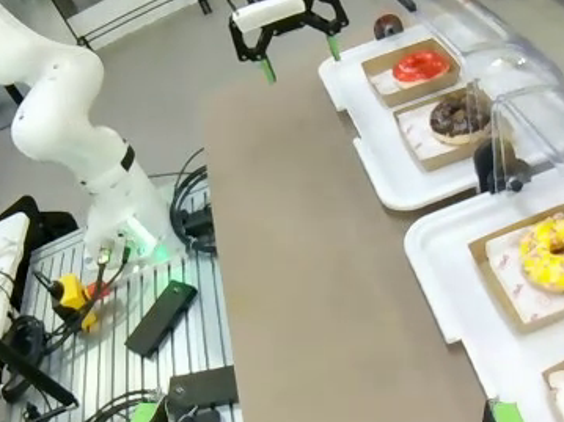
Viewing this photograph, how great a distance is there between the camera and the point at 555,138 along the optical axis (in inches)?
18.86

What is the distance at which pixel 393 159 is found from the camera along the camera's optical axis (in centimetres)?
81.1

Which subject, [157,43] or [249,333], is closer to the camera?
[249,333]

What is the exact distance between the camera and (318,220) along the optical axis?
0.79 meters

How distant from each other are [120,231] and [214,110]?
30.1 cm

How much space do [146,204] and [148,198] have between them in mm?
12

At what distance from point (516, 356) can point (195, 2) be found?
4.40 metres

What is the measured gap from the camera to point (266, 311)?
70.5 cm

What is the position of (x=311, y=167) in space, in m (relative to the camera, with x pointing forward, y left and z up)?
(0.879, -0.046, 0.068)

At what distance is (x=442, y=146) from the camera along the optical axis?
2.609ft

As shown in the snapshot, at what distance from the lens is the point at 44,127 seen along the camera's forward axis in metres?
0.84

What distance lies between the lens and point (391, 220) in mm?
738

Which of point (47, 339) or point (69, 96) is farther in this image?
point (47, 339)

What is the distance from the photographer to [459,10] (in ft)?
2.31

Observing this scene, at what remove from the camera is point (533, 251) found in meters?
0.58

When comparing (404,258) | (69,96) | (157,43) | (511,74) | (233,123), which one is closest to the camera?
(511,74)

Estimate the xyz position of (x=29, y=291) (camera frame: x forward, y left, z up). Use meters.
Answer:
(1.155, 0.556, -0.168)

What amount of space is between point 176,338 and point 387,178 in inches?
17.30

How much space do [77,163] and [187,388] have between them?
425mm

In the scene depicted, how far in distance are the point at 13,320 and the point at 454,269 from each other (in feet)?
2.84

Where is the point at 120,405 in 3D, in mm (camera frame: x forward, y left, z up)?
(822, 253, -298)

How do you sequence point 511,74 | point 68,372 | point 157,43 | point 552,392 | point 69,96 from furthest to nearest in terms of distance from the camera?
point 157,43 > point 68,372 > point 69,96 > point 511,74 > point 552,392

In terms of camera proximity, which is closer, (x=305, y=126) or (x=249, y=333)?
(x=249, y=333)
